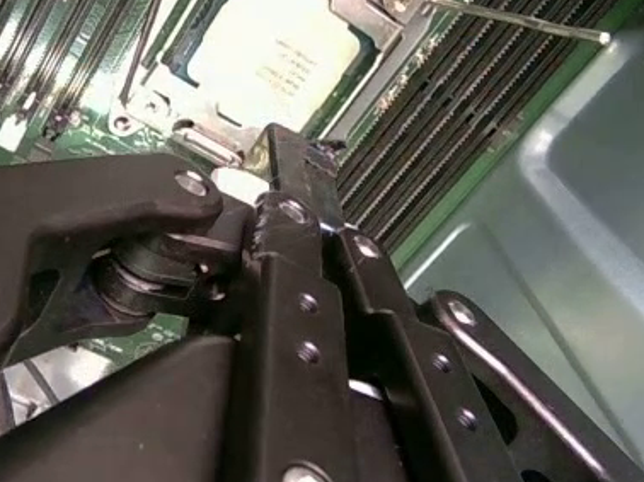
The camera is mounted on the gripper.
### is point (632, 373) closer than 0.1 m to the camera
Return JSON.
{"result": false}

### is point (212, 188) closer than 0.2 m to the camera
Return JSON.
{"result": true}

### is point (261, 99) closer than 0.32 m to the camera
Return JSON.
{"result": true}

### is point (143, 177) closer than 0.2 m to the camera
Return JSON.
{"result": true}

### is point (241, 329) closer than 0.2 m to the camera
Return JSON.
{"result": true}

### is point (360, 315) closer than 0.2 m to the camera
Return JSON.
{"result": true}

